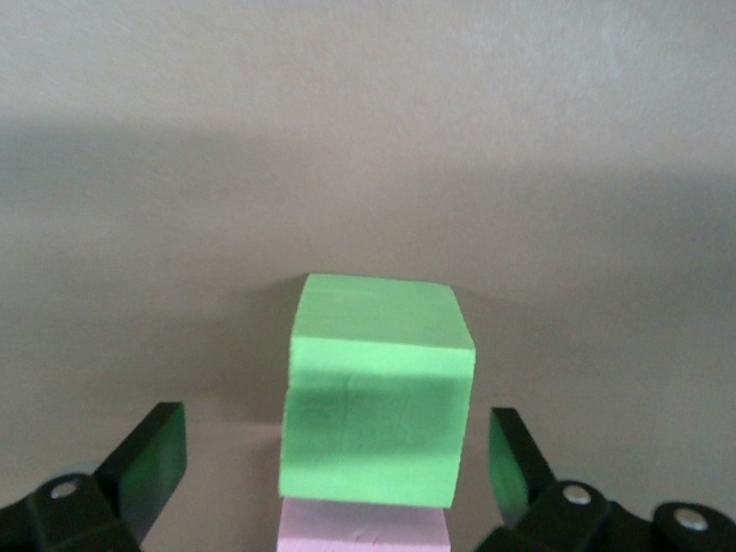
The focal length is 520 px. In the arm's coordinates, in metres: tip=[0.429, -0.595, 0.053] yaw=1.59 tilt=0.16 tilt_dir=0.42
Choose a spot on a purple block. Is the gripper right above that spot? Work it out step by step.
Purple block: pixel (362, 531)
Where the gripper would land: (338, 433)
Gap right in the image: about 0.006 m
Gap up in the image: about -0.032 m
Image right, in the arm's axes = (cos(yaw), sin(yaw)) = (cos(1.59), sin(1.59)) = (-0.019, 1.000)
Image up, in the arm's axes = (-sin(yaw), cos(yaw)) = (-1.000, -0.019)
Move = gap right * image right + gap up * image up = 0.006 * (-0.019, 1.000) + (-0.032) * (-1.000, -0.019) = (0.032, 0.007) m
Goal = tip + move = (0.429, -0.595) + (0.032, 0.007) = (0.461, -0.588) m
Length of the move = sqrt(0.032^2 + 0.007^2) = 0.033 m
Lined up (within 0.02 m)? 0.033 >= 0.02, so no
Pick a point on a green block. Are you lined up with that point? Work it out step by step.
Green block: pixel (379, 395)
Where the gripper would land: (338, 433)
Gap right in the image: about 0.012 m
Gap up in the image: about 0.019 m
Image right, in the arm's axes = (cos(yaw), sin(yaw)) = (cos(1.59), sin(1.59)) = (-0.019, 1.000)
Image up, in the arm's axes = (-sin(yaw), cos(yaw)) = (-1.000, -0.019)
Move = gap right * image right + gap up * image up = 0.012 * (-0.019, 1.000) + 0.019 * (-1.000, -0.019) = (-0.019, 0.012) m
Goal = tip + move = (0.429, -0.595) + (-0.019, 0.012) = (0.410, -0.583) m
Length of the move = sqrt((-0.019)^2 + 0.012^2) = 0.022 m
Lined up (within 0.02 m)? 0.022 >= 0.02, so no
